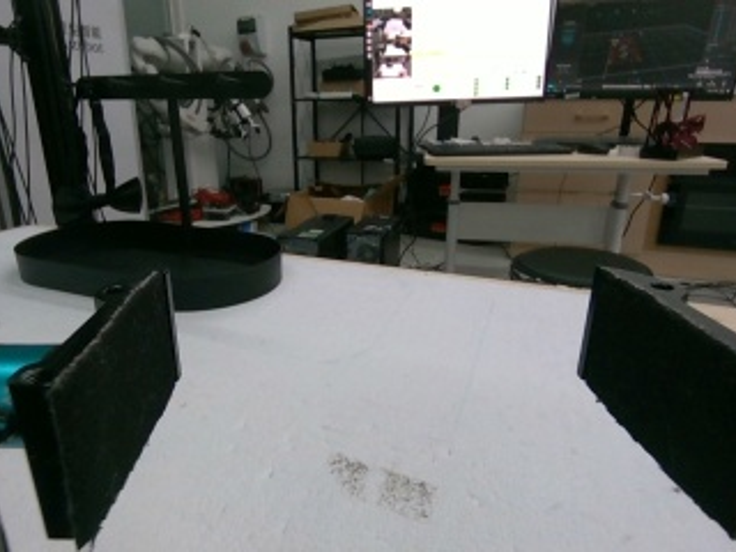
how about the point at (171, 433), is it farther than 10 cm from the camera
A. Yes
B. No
A
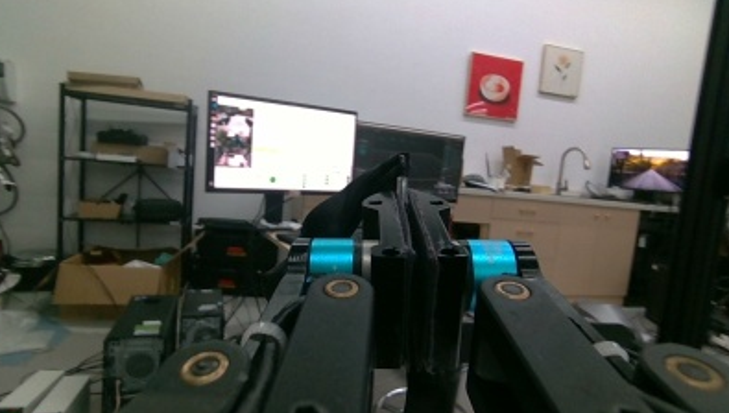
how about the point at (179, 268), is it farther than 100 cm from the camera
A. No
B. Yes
B
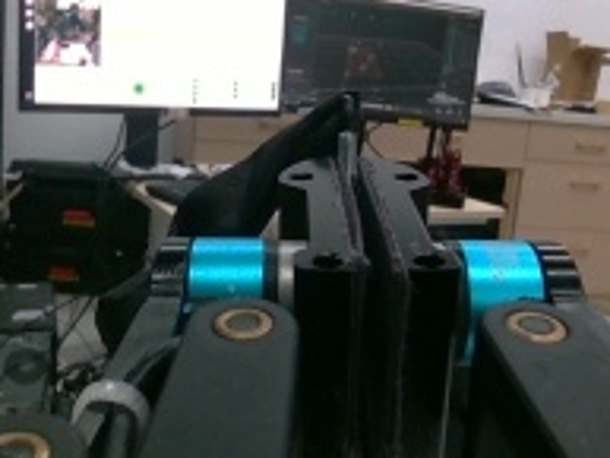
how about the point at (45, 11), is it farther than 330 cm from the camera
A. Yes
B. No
B
